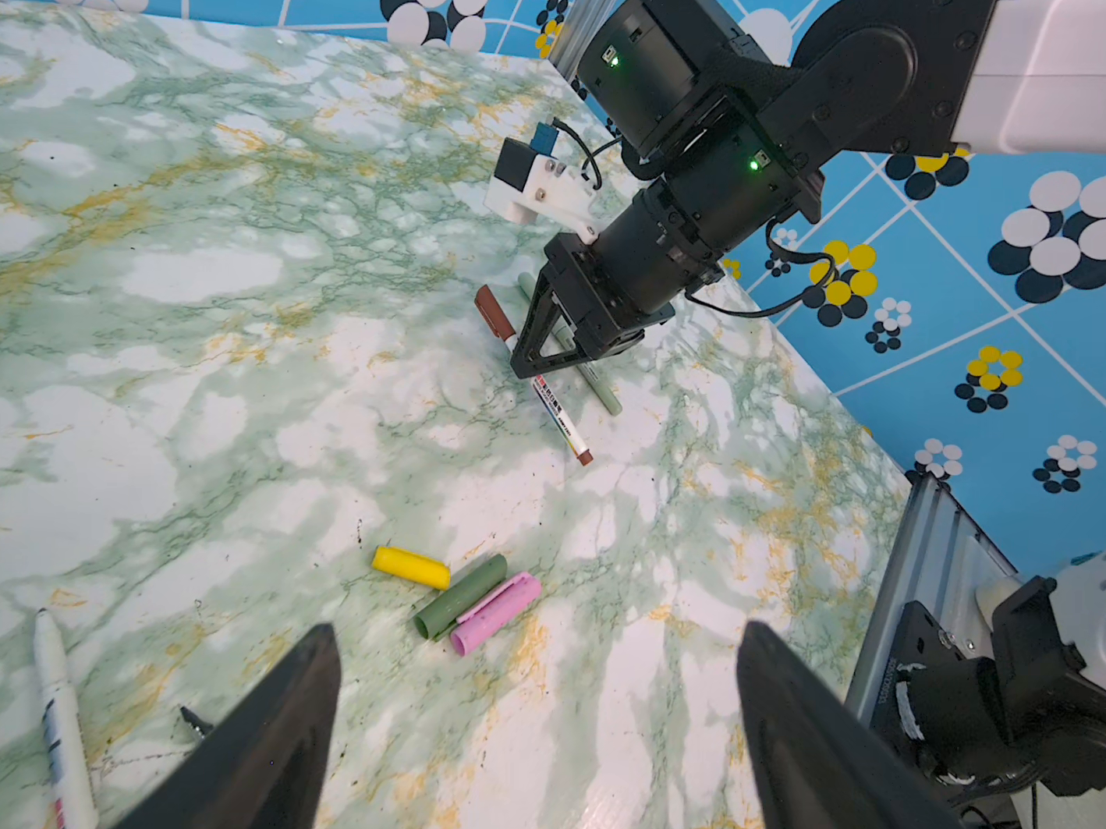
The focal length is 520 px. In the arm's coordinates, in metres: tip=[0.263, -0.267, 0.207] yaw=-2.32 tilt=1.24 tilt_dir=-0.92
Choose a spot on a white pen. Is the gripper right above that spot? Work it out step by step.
White pen: at (75, 813)
Going straight down, the gripper lands at: (318, 770)
Offset right in the picture ≈ -0.078 m
Offset up in the picture ≈ -0.013 m
Picture right, in the arm's axes = (cos(yaw), sin(yaw)) = (cos(-2.32), sin(-2.32)) = (-0.681, -0.732)
Picture up, in the arm's axes = (-sin(yaw), cos(yaw)) = (0.732, -0.681)
Move = offset right × picture right + offset up × picture up = -0.078 × (-0.681, -0.732) + (-0.013) × (0.732, -0.681) = (0.044, 0.066) m
Goal = tip + move = (0.263, -0.267) + (0.044, 0.066) = (0.307, -0.201) m
Length of the move = √(0.044² + 0.066²) = 0.079 m
Lined up (within 0.02 m)? 0.079 ≥ 0.02, so no
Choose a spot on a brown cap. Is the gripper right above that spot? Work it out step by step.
Brown cap: at (485, 299)
Going straight down, the gripper lands at: (318, 770)
Offset right in the picture ≈ 0.042 m
Offset up in the picture ≈ 0.253 m
Picture right, in the arm's axes = (cos(yaw), sin(yaw)) = (cos(-2.32), sin(-2.32)) = (-0.681, -0.732)
Picture up, in the arm's axes = (-sin(yaw), cos(yaw)) = (0.732, -0.681)
Move = offset right × picture right + offset up × picture up = 0.042 × (-0.681, -0.732) + 0.253 × (0.732, -0.681) = (0.157, -0.203) m
Goal = tip + move = (0.263, -0.267) + (0.157, -0.203) = (0.420, -0.470) m
Length of the move = √(0.157² + (-0.203)²) = 0.257 m
Lined up (within 0.02 m)? 0.257 ≥ 0.02, so no
